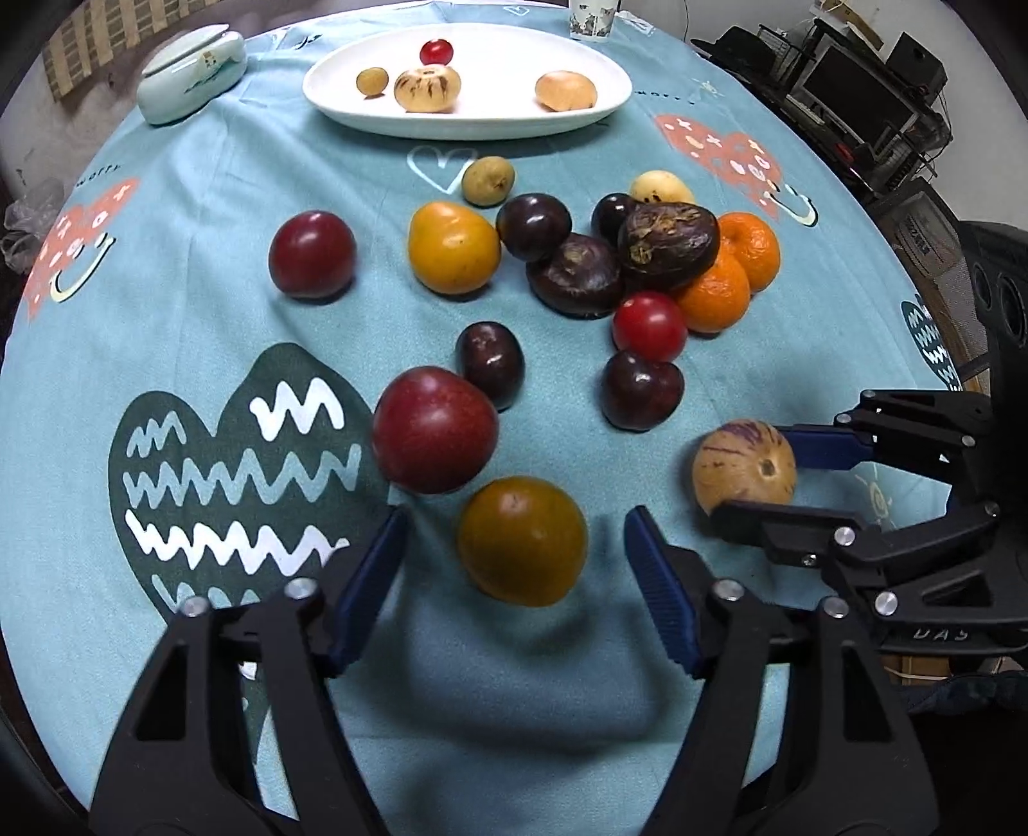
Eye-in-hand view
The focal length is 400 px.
* **farther of the amber-green plum at column 522, row 540 and the smaller dark plum at column 491, row 364:** The smaller dark plum.
* **the large red plum at column 435, row 438 width across:** 1.5 in.
* **the amber-green plum at column 522, row 540 grip opening:** 1.5 in.
* **nearer item, the white oval plate vs the large red plum at column 435, row 438:** The large red plum.
